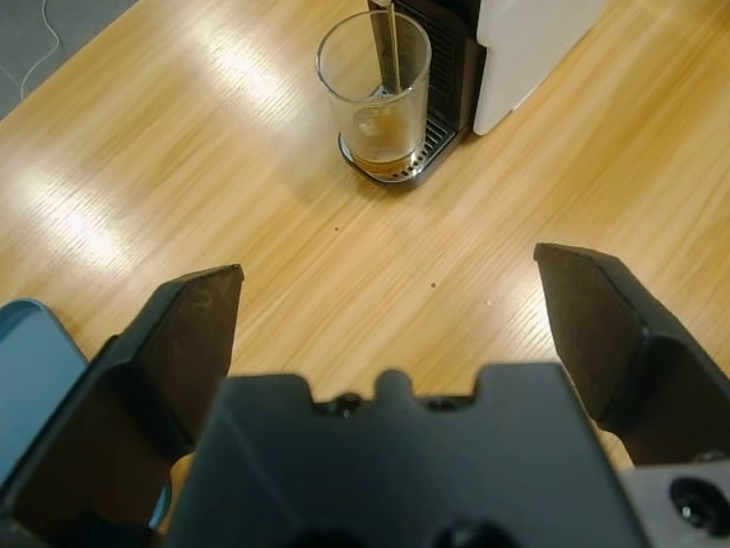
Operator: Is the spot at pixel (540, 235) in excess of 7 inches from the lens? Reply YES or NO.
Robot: YES
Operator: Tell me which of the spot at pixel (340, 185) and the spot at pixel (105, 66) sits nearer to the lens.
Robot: the spot at pixel (340, 185)
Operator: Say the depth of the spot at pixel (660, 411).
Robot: 2.8 inches
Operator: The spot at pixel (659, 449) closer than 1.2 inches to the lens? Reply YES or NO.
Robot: NO
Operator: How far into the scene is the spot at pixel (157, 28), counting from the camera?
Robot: 17.0 inches
